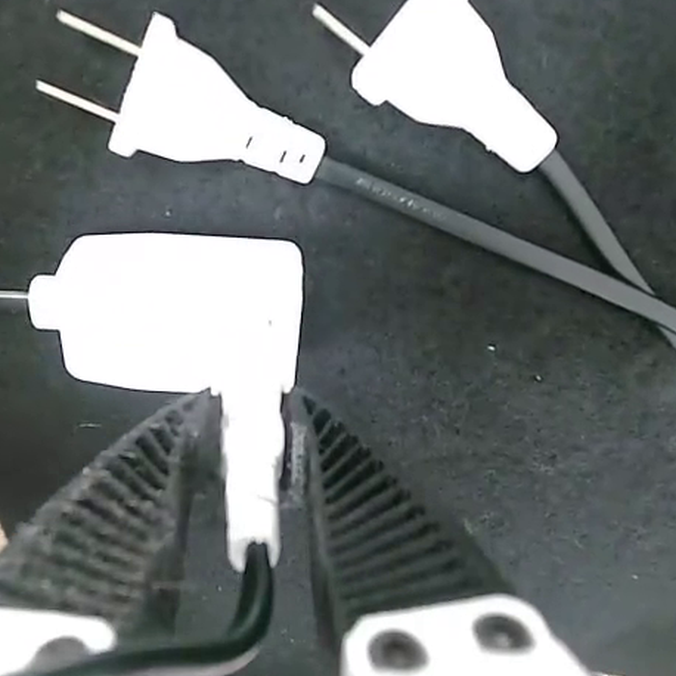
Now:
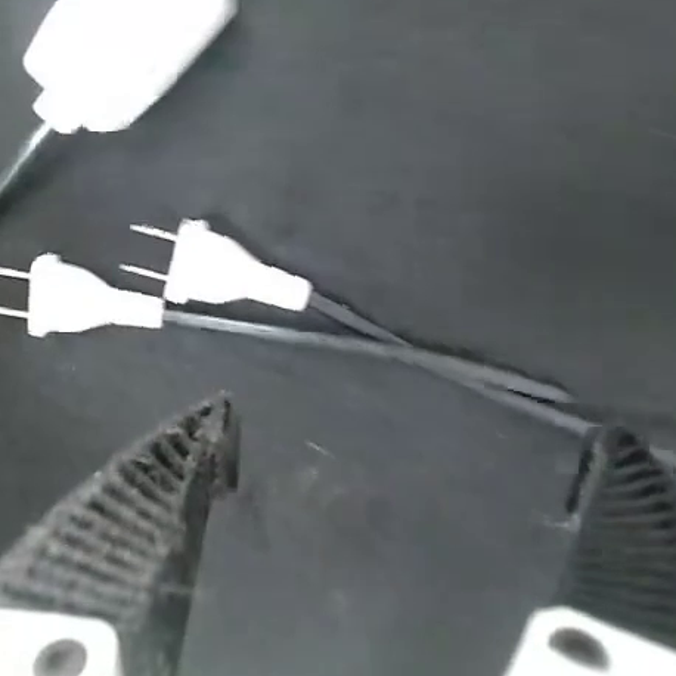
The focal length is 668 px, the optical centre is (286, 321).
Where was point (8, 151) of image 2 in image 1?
out of view
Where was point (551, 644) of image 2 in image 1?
on the gripper
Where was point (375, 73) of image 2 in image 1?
out of view
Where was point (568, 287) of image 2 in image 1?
out of view
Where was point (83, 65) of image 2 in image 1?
out of view
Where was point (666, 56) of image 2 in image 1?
out of view
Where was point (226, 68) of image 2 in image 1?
out of view
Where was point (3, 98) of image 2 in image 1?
out of view
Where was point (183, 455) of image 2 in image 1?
on the gripper
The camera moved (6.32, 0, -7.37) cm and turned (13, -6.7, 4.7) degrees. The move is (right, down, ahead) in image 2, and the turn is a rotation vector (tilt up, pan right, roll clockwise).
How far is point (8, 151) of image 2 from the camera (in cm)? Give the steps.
Match in image 1: out of view, so can't triangulate
Estimated depth ≈ 20.4 cm
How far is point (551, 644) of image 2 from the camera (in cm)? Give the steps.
Match in image 1: it moves with the camera, so can't triangulate
Estimated depth ≈ 7.3 cm
